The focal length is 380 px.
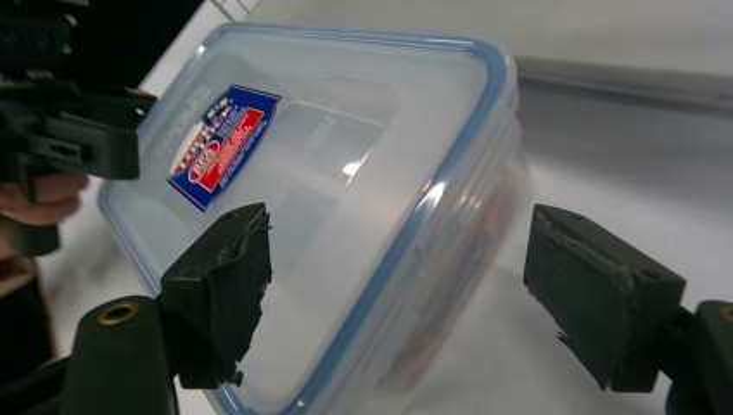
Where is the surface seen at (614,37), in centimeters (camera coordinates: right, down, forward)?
(9.7, -6.6, 14.5)

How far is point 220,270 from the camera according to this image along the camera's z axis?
0.070 meters

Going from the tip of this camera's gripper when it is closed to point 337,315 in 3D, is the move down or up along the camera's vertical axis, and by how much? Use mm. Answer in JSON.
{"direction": "down", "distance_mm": 20}

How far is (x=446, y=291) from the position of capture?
152mm

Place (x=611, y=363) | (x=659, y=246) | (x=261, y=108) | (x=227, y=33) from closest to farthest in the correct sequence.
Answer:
(x=611, y=363) → (x=659, y=246) → (x=261, y=108) → (x=227, y=33)

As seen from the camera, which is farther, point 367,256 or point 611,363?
point 367,256

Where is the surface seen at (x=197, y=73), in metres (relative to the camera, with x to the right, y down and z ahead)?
(-0.087, -0.069, 0.193)

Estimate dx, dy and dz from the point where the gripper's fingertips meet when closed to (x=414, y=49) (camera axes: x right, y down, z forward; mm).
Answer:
(6, -56, 5)

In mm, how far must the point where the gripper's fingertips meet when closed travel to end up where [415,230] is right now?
22

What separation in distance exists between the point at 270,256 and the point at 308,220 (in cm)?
2.1

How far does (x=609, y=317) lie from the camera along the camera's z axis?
0.219ft

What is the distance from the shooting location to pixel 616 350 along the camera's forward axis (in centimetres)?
6.5

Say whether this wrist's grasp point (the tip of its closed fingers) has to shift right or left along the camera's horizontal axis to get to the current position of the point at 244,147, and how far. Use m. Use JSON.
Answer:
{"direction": "left", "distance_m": 0.054}

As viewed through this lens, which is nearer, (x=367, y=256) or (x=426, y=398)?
(x=367, y=256)

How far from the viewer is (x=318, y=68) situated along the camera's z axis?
13.8 cm

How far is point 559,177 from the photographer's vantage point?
0.148 m

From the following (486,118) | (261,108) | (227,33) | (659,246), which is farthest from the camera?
(227,33)

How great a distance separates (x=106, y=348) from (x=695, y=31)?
0.189m

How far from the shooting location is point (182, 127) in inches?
6.87

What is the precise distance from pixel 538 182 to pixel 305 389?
11.7cm

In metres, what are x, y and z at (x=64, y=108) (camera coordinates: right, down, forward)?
(-0.172, -0.057, 0.213)

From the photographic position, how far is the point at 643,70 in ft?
0.440

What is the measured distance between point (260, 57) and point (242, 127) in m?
0.039

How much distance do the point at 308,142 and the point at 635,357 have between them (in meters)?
0.099

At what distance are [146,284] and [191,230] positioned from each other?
24 millimetres

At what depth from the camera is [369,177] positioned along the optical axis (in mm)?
105

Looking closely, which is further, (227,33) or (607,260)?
(227,33)
